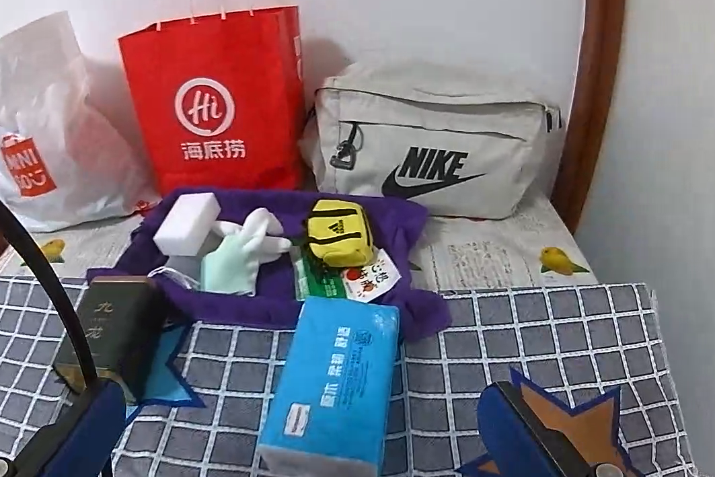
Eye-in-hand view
[request] What's the biggest dimension of the white sponge near (x=183, y=232) (inches)?
[reply] 4
[request] What's nearer the camera in this picture, the blue tissue pack near (x=325, y=426) or the purple cloth near (x=396, y=220)?
[reply] blue tissue pack
[request] If I drew a straight line from the yellow pouch near (x=336, y=229) to the purple cloth near (x=396, y=220), how long would it be (inches)?
[reply] 3
[request] Is the breadth of the yellow pouch near (x=336, y=229) smaller than 1.7 inches? (Y/N)
[reply] N
[request] Tell me how far into the scene the yellow pouch near (x=336, y=229) sits, measured from the camera. Report lengths in inches.
[reply] 19
